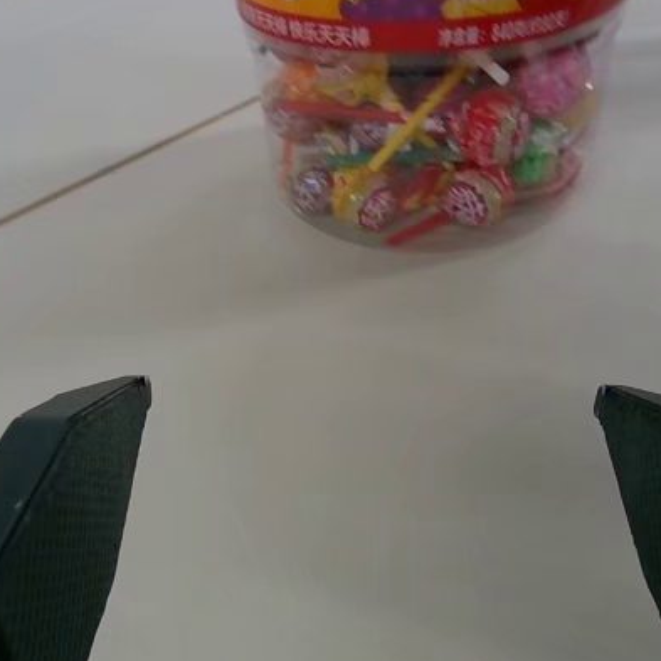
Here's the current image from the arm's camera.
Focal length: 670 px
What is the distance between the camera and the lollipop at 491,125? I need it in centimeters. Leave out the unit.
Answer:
21.8
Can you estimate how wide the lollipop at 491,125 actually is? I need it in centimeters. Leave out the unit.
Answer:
2.3
